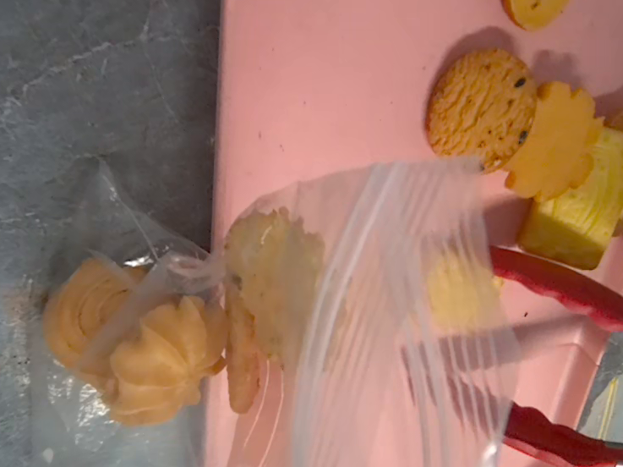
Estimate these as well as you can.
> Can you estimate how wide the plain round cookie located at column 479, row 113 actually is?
40 mm
